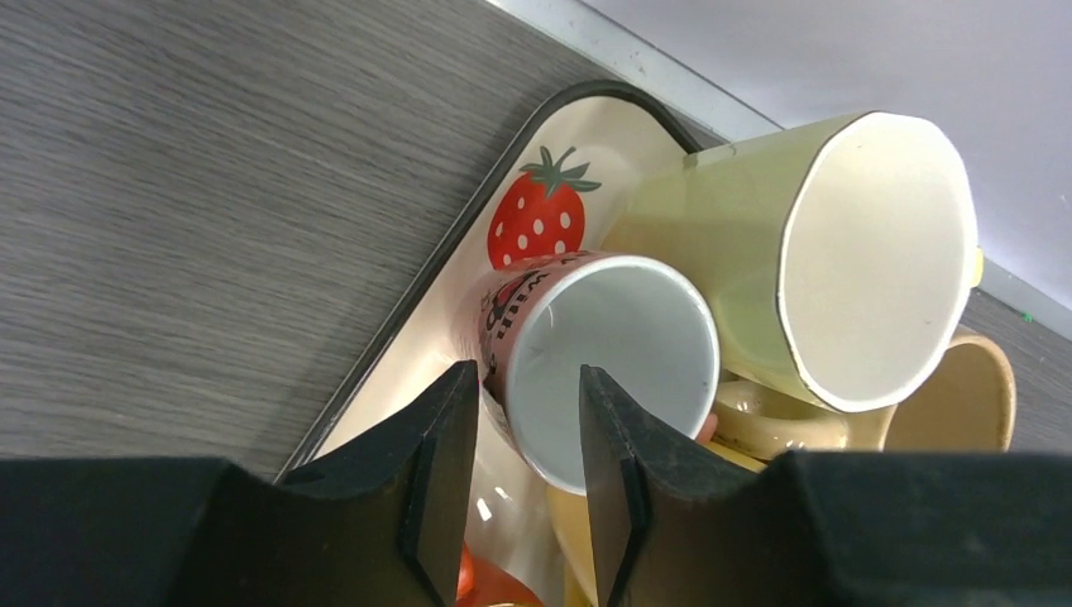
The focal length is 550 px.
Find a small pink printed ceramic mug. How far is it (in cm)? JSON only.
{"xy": [568, 310], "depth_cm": 20.4}
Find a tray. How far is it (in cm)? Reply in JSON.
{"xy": [604, 120], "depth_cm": 22.2}
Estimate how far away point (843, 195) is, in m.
0.160
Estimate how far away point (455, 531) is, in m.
0.099
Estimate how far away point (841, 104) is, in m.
0.255
